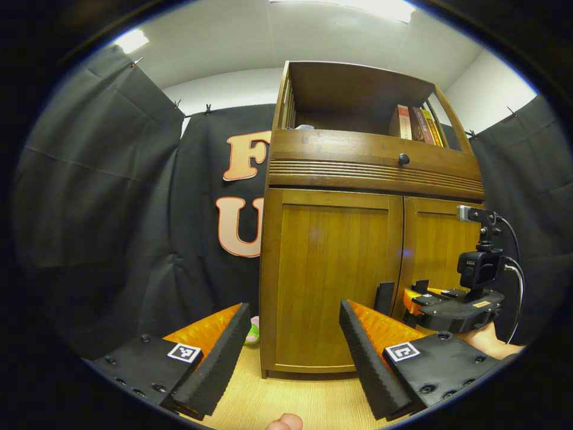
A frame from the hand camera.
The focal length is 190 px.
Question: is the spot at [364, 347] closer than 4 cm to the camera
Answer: no

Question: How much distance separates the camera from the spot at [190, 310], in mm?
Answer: Maybe 837 mm.

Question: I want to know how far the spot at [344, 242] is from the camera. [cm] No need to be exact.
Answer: Roughly 35 cm from the viewpoint.

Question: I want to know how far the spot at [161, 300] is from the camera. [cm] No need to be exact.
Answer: I'd estimate 72 cm.

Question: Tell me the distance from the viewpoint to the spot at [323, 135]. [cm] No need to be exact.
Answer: Somewhere near 39 cm.

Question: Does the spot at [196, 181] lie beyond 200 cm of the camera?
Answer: no

